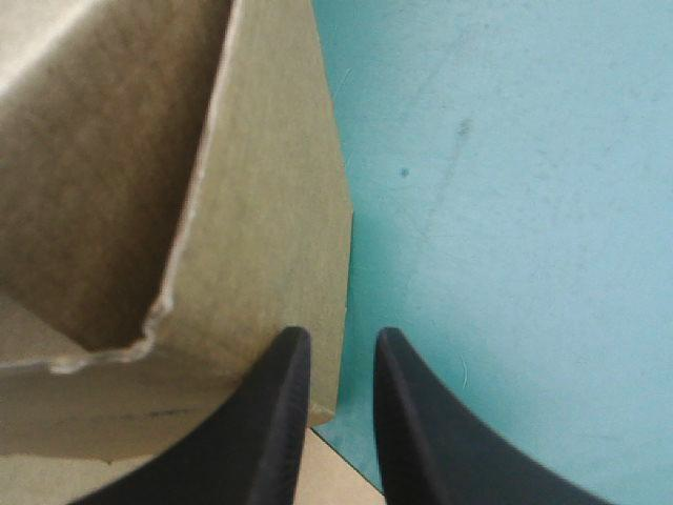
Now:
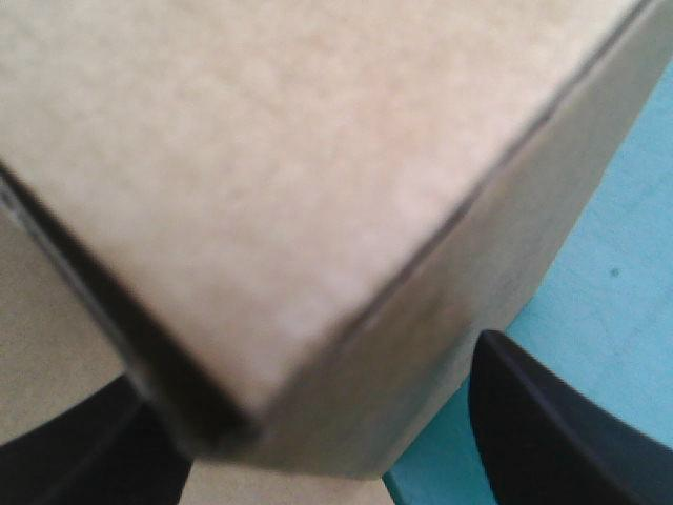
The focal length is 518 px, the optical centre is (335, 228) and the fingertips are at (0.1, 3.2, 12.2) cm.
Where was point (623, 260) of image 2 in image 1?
[408, 161]
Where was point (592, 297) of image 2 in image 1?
[394, 197]
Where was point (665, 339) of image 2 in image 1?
[453, 209]
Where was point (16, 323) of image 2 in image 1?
out of view
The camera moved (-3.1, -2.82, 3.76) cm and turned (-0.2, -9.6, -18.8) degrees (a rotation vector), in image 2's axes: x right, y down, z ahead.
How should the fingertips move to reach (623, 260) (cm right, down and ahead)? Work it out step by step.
Match in image 1: (408, 161)
Lens distortion: small
With the camera's turn undone = (408, 161) rotated by (0.2, 9.6, 18.8) degrees = (517, 199)
Shift in x = 517 − 623 = -106 px
Pixels from centre = 517 − 335 = 182 px
Depth = (focal length × move right − pixels from centre × move ahead) / shift = (518 × (-3.1) − 182 × 3.76) / (-106) = (-1605.8 − 684.32) / (-106) = -2290.12 / (-106) = 21.6 cm
Right of the camera = (x − centre x) × depth / focal length = (623 − 335) × 21.6 / 518 = 12.0 cm
Down from the camera = (y − centre y) × depth / focal length = (260 − 228) × 21.6 / 518 = 1.3 cm
From the fingertips = (right, down, depth) − fingertips = (12.0, 1.3, 21.6) − (0.1, 3.2, 12.2) = (11.9, -1.9, 9.4) cm
Between the fingers? no
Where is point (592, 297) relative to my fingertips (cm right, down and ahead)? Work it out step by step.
Match in image 1: (394, 197)
Lens distortion: small
With the camera's turn undone = (394, 197) rotated by (0.2, 9.6, 18.8) degrees = (490, 230)
Shift in x = 490 − 592 = -102 px
Pixels from centre = 490 − 335 = 155 px
Depth = (focal length × move right − pixels from centre × move ahead) / shift = (518 × (-3.1) − 155 × 3.76) / (-102) = (-1605.8 − 582.8) / (-102) = -2188.6 / (-102) = 21.5 cm
Right of the camera = (x − centre x) × depth / focal length = (592 − 335) × 21.5 / 518 = 10.7 cm
Down from the camera = (y − centre y) × depth / focal length = (297 − 228) × 21.5 / 518 = 2.9 cm
From the fingertips = (right, down, depth) − fingertips = (10.7, 2.9, 21.5) − (0.1, 3.2, 12.2) = (10.6, -0.3, 9.3) cm
Between the fingers? no
